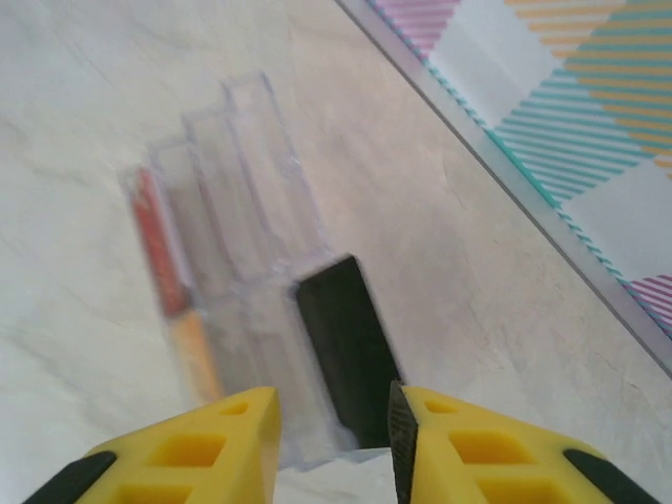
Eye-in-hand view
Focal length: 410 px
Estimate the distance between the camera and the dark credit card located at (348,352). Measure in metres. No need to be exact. 0.19 m.
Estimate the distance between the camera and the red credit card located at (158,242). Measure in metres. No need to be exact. 0.26 m.
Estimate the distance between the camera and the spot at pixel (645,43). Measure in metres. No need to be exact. 0.23 m.
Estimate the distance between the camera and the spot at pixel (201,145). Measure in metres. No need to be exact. 0.31 m.
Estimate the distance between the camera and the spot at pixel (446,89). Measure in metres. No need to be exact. 0.36 m.
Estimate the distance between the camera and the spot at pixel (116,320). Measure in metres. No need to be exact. 0.27 m.
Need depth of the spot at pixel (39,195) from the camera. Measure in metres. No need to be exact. 0.28 m.
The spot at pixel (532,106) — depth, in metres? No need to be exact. 0.31 m.
